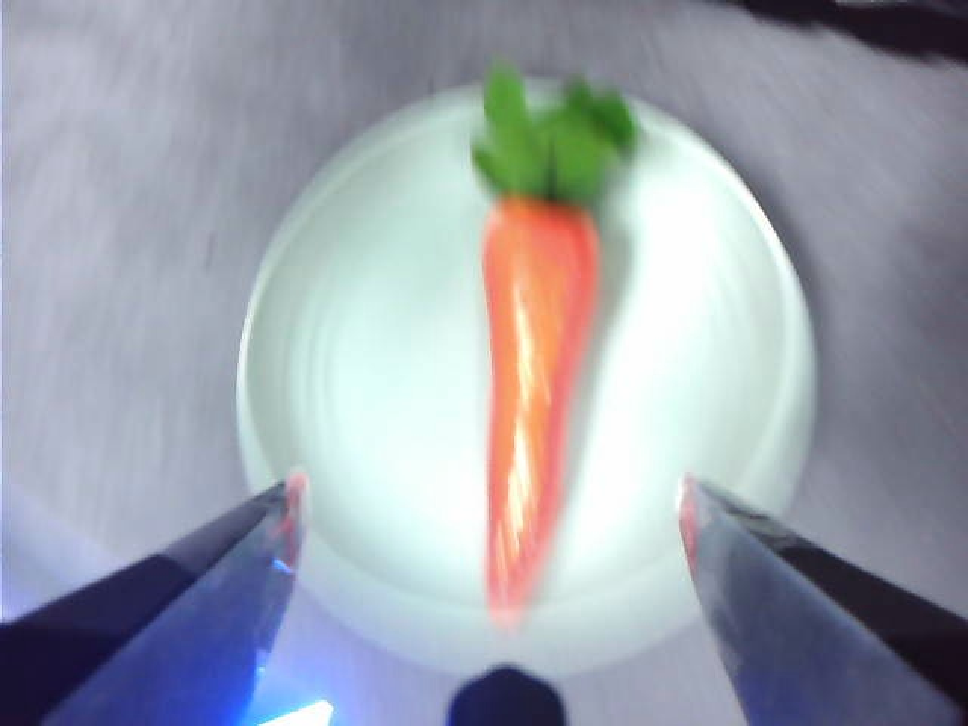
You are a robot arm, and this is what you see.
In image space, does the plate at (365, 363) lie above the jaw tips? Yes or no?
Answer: Yes.
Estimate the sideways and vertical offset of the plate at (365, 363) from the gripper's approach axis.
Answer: Move 5 centimeters left and 3 centimeters down.
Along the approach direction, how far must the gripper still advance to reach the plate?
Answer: About 14 centimeters along the axis.
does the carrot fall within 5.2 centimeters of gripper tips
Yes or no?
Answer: No.
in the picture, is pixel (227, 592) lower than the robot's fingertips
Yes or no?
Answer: Yes.
